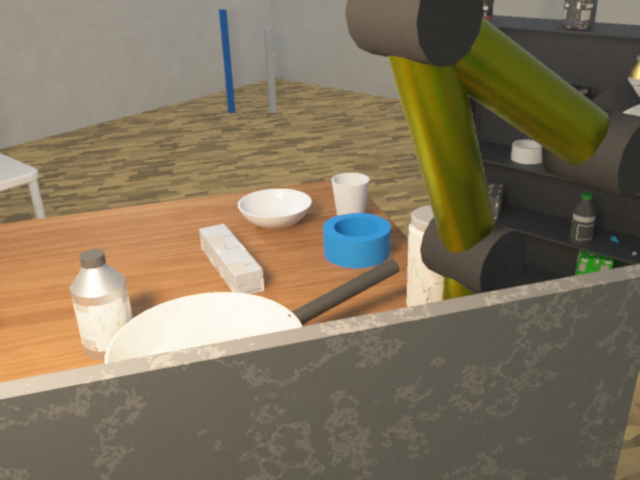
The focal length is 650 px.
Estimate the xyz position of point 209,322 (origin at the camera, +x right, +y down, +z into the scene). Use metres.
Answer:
(-0.152, 0.113, 0.900)

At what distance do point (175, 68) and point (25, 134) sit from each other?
3.709 ft

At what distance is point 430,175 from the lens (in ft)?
2.048

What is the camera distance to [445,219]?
0.655m

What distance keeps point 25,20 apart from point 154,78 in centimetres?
91.5

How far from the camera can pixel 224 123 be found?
4074 millimetres

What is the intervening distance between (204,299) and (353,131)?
3043mm

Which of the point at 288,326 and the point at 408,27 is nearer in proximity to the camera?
the point at 408,27

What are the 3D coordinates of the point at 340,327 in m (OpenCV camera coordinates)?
(0.016, 0.070, 0.526)

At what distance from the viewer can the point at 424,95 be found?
56.1cm

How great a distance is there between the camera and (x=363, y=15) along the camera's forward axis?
0.536 m

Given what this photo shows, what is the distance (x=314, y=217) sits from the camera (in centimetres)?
123.4

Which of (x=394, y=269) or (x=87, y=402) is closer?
(x=87, y=402)

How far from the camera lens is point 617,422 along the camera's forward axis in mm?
661

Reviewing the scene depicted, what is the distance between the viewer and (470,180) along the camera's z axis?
0.620 metres

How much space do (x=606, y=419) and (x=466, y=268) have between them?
203 mm

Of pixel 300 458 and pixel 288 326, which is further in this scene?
pixel 288 326

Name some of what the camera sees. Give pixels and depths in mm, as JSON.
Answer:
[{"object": "bottle", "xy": [99, 303], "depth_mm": 811}, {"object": "bowl", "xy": [274, 207], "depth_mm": 1256}]
